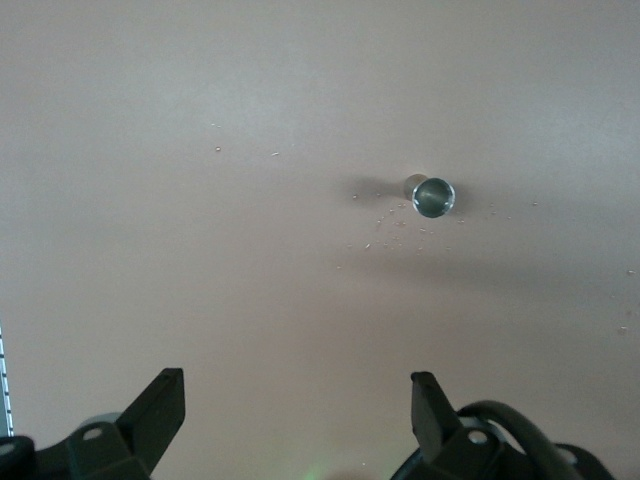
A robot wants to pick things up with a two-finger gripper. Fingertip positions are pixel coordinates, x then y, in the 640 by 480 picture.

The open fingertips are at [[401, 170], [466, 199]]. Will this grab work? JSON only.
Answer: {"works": true}

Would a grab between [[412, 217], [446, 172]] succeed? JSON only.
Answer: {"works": true}

